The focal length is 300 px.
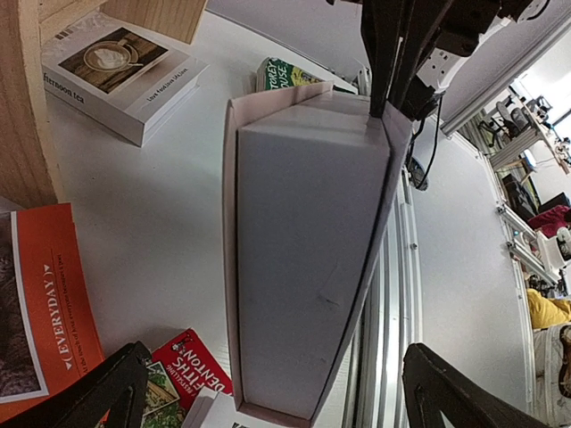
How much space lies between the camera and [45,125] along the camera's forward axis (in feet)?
0.504

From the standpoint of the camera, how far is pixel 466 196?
0.649 m

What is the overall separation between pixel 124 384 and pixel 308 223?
76 millimetres

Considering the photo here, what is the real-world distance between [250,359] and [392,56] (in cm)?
14.1

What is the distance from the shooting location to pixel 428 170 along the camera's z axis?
57.8cm

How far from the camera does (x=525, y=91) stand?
305.0cm

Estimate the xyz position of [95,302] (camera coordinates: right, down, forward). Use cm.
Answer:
(-17.0, 8.8, 23.9)

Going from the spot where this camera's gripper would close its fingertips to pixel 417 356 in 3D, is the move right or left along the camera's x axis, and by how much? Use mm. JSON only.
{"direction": "right", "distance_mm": 46}

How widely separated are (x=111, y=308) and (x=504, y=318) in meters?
0.719

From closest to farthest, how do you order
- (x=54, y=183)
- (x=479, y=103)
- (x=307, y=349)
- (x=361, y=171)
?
(x=361, y=171)
(x=307, y=349)
(x=54, y=183)
(x=479, y=103)

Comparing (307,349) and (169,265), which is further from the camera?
(169,265)

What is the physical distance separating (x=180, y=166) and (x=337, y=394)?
32.8 centimetres

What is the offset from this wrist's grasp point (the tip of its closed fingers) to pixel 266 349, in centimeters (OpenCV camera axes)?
(-0.4, 0.3, 1.8)

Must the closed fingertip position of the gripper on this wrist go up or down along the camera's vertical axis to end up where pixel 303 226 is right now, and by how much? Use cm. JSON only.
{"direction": "up", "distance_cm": 4.8}

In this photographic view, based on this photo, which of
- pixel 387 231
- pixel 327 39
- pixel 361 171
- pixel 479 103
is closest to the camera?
pixel 361 171

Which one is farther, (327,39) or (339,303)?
(327,39)

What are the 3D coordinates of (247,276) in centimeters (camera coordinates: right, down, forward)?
(-1.0, 2.2, 9.8)

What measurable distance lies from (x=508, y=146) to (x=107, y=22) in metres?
3.857

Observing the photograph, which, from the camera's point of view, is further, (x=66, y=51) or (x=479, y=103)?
(x=479, y=103)

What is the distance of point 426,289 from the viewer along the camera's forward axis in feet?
1.405

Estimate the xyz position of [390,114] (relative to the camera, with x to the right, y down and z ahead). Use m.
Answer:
(0.042, -0.035, 0.104)

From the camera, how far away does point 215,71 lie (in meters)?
0.465

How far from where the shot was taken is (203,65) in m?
0.396

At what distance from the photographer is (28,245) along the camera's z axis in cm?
18.2

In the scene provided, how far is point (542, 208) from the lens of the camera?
310.9 centimetres

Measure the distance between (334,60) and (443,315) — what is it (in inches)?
23.77

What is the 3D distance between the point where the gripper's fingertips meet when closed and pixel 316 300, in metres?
0.027
